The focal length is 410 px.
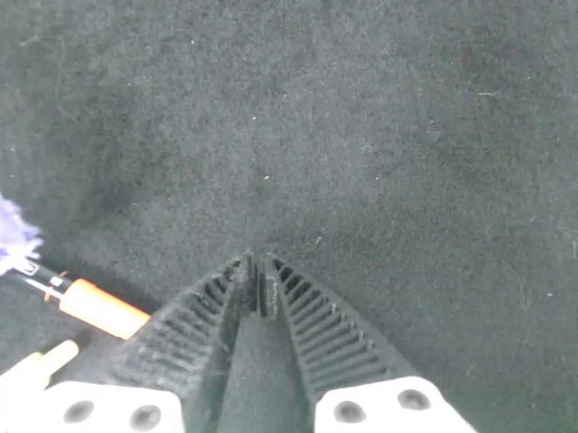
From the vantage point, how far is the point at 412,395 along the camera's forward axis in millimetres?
79

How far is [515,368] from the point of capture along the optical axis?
0.469ft

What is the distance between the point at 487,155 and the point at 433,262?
43mm

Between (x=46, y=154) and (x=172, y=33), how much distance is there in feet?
0.189

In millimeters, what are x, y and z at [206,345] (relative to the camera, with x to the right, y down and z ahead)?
(-17, 29, 90)

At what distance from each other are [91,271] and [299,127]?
3.29 inches

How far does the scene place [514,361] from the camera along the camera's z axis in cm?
14.3

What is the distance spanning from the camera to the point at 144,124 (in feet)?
0.451

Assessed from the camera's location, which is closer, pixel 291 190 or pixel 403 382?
pixel 403 382

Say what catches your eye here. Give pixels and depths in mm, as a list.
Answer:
- orange-capped marker (95, 309): 122 mm

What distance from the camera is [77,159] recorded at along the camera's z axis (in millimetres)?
135

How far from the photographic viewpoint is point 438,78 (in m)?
0.147

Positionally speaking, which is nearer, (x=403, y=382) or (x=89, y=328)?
(x=403, y=382)

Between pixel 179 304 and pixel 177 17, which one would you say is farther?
pixel 177 17

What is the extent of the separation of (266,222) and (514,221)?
0.088 meters

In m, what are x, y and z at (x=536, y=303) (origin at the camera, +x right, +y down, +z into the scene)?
(0.089, 0.033, 0.145)

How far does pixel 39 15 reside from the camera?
137 mm

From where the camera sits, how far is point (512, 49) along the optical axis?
0.490 ft
